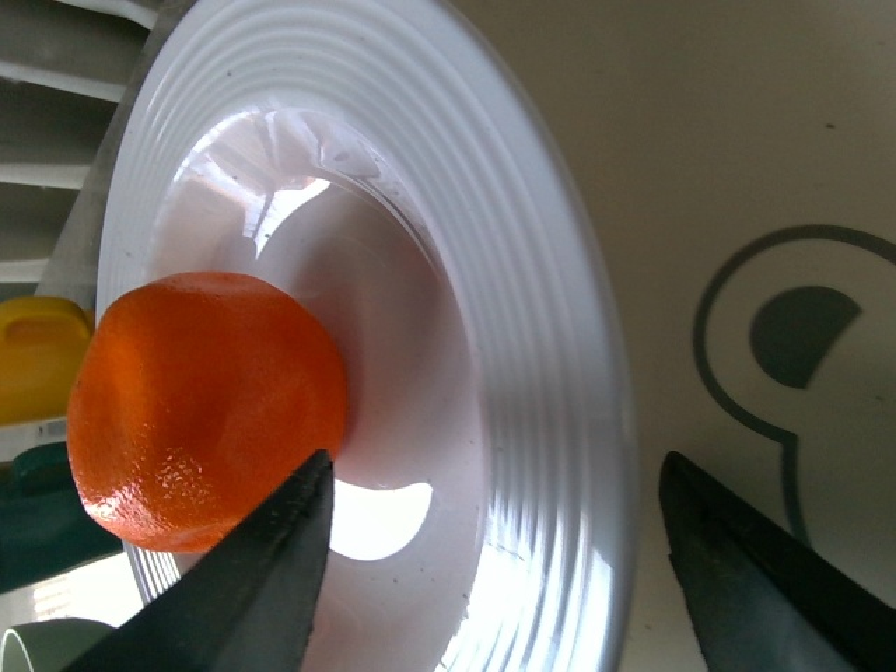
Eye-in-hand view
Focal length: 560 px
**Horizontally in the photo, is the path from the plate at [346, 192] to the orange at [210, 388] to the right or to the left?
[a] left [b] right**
a

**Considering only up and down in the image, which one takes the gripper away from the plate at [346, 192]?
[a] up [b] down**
b

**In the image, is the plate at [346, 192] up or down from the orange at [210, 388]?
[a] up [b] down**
a

